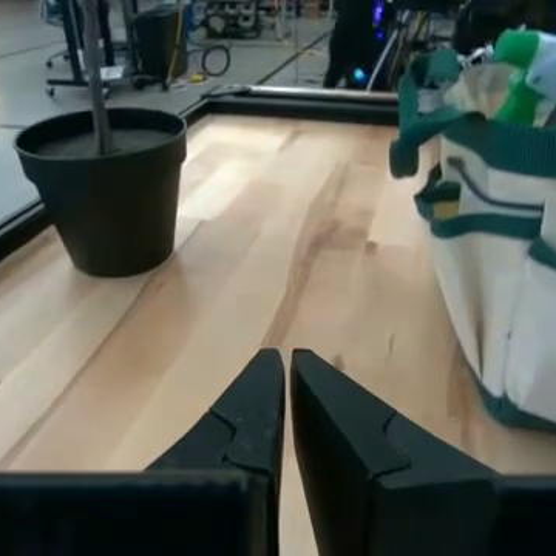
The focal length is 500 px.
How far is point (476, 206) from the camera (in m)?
0.21
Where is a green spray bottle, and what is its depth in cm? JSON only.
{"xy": [544, 62], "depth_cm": 22.6}
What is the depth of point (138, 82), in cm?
441.8
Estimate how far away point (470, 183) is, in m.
0.22
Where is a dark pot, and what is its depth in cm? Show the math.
Pixel: (104, 189)
Opposite edges: (39, 192), (178, 192)
Size in pixels = 178 − 39 = 139 px
True size ≈ 9.4 cm
Depth = focal length × true size / size in pixels = 500 × 9.4 / 139 = 33.8 cm
